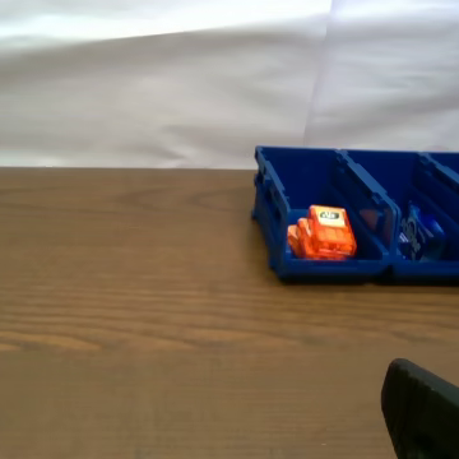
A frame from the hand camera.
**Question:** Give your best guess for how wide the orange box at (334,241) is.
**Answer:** 3.6 cm.

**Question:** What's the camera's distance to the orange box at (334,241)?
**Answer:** 38.5 cm.

